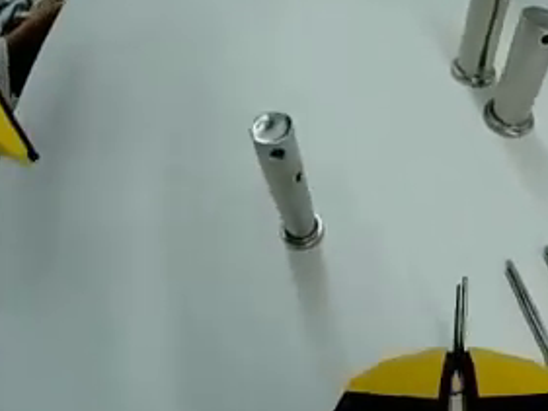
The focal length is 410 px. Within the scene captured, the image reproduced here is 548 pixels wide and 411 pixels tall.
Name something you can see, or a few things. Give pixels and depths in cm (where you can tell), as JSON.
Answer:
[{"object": "thin cotter pin", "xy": [463, 314]}, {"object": "single pin", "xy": [287, 178], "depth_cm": 13.9}]

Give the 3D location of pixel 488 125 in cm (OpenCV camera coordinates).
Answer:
(10.8, -4.1, 18.7)

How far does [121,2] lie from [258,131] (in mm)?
299

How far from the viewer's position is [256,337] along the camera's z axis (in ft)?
0.517

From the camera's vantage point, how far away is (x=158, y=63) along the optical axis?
265mm

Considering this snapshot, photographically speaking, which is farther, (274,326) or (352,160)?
(352,160)

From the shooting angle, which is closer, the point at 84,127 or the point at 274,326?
the point at 274,326

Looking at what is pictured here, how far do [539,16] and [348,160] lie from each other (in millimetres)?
110

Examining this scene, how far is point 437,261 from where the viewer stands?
0.156 meters

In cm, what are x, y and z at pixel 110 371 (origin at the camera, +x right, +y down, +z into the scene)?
(-7.8, 7.0, 16.2)

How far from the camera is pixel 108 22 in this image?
0.318 metres

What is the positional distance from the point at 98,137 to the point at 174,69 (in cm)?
6.6

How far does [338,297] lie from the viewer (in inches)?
6.25

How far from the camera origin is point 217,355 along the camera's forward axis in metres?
0.157

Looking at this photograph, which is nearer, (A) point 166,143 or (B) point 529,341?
(B) point 529,341

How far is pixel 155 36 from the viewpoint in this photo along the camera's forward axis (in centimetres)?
28.8

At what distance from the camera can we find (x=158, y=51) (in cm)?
27.4

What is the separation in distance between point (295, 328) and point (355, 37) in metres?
0.180
